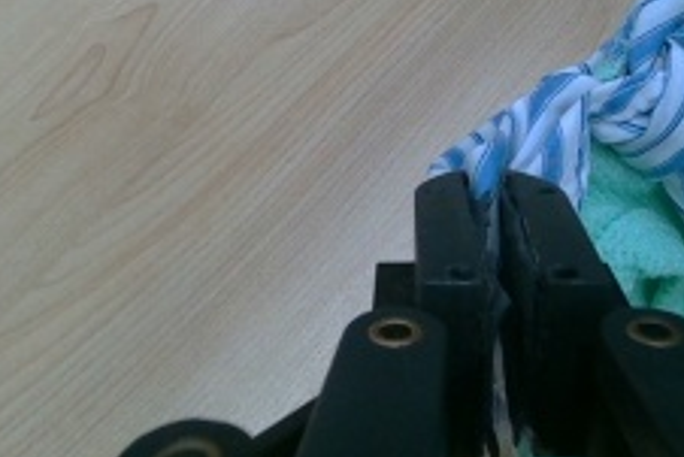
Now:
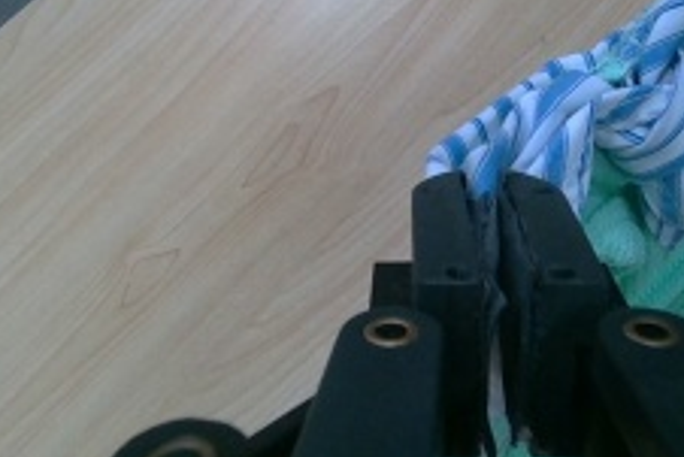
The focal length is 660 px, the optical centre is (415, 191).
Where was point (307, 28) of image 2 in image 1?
out of view
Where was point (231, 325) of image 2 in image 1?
[9, 286]
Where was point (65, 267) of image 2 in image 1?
out of view
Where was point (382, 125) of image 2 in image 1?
[209, 49]
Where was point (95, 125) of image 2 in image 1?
out of view
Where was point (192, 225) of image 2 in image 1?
out of view
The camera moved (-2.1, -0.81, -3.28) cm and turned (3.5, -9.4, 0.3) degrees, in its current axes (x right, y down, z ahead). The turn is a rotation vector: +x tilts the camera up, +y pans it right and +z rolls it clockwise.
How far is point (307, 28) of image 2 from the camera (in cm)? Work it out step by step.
Match in image 1: out of view, so can't triangulate
Depth by eye ≈ 31.7 cm
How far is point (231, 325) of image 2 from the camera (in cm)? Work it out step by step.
Match in image 1: (9, 286)
Lens distortion: small
With the camera's turn undone = (9, 286) rotated by (-3.5, 9.4, -0.3) degrees = (143, 320)
Disparity in x = 143 − 231 = -88 px
Pixels from centre = 143 − 415 = -272 px
Depth = (focal length × move right − pixels from centre × move ahead) ÷ disparity = (660 × (-2.1) − (-272) × (-3.28)) ÷ (-88) = (-1386 − 892.16) ÷ (-88) = -2278.16 ÷ (-88) = 25.9 cm
